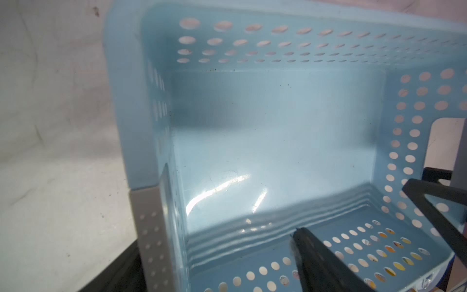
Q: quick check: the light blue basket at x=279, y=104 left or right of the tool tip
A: right
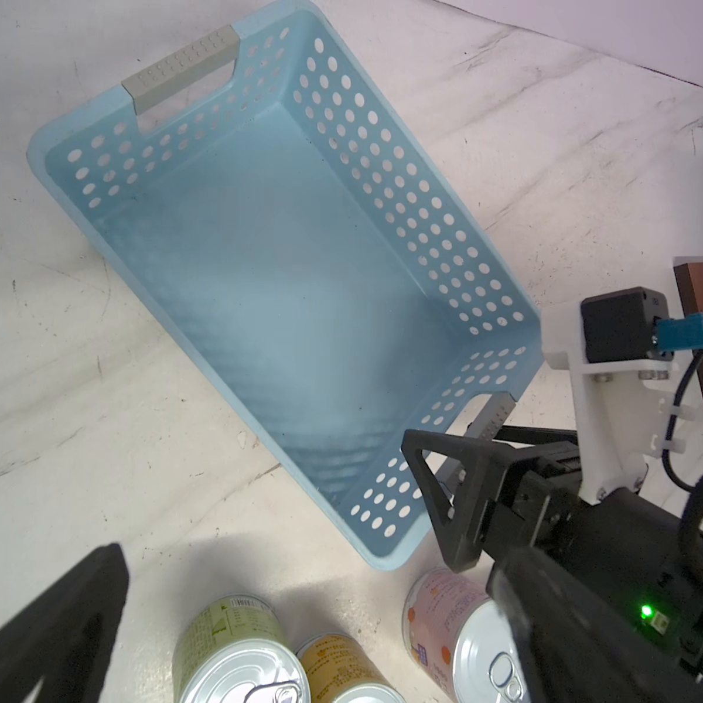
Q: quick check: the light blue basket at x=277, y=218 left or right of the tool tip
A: left
